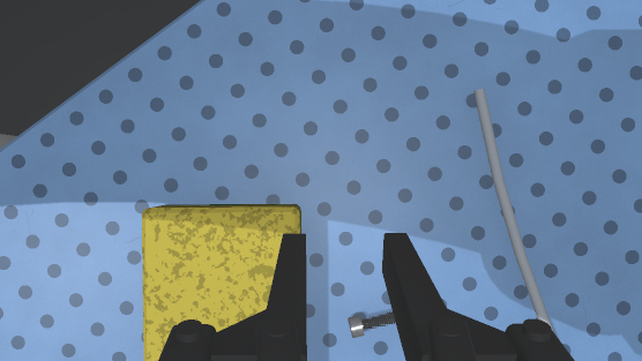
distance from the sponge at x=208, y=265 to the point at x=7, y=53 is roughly 90.5 centimeters
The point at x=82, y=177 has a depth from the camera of 24.9 centimeters.
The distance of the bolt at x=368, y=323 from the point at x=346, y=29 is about 13.3 centimeters.
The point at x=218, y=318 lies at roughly 22.2 centimeters from the camera.
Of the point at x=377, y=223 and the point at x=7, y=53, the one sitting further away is the point at x=7, y=53.
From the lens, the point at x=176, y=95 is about 24.9 centimeters away.
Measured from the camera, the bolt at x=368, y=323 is 24.5 centimeters away.
